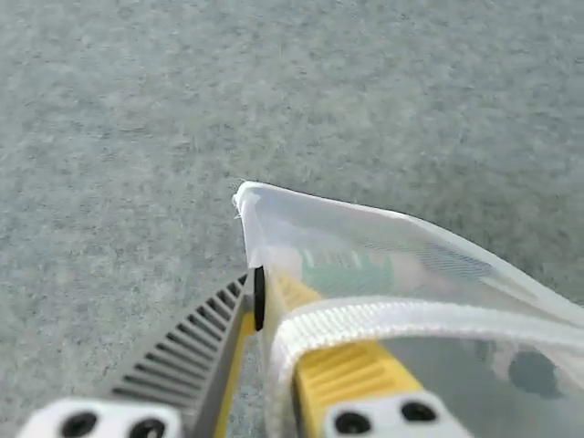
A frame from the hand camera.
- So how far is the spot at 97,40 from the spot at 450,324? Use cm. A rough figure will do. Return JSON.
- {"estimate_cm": 35}
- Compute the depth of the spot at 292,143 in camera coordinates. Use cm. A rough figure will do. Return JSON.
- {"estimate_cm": 33}
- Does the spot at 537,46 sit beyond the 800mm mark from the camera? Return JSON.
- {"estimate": false}
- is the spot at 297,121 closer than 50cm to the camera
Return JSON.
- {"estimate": true}
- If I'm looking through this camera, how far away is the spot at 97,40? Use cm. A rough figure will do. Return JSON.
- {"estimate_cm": 34}
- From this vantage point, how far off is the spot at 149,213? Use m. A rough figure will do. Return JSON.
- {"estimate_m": 0.31}
